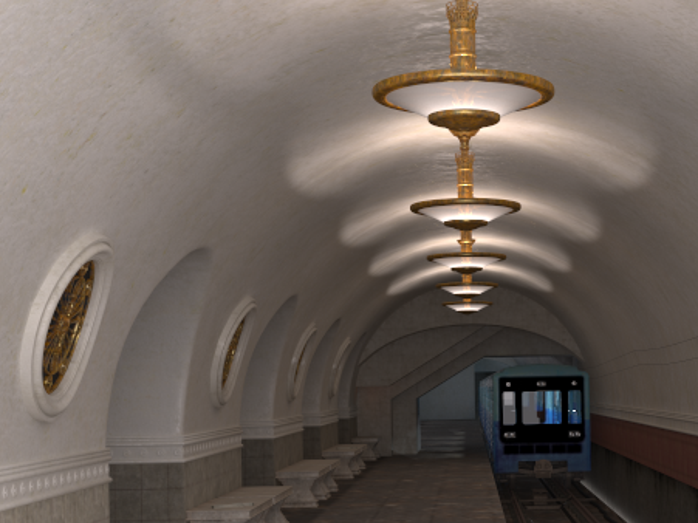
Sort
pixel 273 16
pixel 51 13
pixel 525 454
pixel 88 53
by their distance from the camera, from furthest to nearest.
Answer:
pixel 525 454 → pixel 273 16 → pixel 88 53 → pixel 51 13

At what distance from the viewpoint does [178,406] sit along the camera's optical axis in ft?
43.4

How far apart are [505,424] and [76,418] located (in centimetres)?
2132

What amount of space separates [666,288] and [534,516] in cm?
1353

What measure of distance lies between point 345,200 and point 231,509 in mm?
3640

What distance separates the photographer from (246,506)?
44.3 feet

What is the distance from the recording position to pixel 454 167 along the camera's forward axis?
14.9 m

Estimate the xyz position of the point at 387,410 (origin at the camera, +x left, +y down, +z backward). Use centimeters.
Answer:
(-93, 360, -3314)

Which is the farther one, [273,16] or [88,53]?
[273,16]

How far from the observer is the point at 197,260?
1234 cm

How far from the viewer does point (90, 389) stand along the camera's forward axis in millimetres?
9960

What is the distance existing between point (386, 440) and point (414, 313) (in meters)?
3.48

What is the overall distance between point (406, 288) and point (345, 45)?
63.1 feet

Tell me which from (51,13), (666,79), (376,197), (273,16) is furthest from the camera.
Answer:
(376,197)

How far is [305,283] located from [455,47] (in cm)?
1042

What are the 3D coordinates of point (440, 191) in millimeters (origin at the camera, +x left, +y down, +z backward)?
(-1096, -840, -16520)

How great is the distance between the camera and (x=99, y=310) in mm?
9422

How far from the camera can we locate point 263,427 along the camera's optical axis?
62.8ft

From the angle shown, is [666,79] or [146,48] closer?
[146,48]

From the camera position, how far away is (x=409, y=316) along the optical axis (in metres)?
31.7

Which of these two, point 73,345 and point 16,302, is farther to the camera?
point 73,345

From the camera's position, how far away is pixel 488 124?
302 inches

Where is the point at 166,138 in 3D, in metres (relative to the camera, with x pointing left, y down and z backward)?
(1.13, -0.76, -8.89)
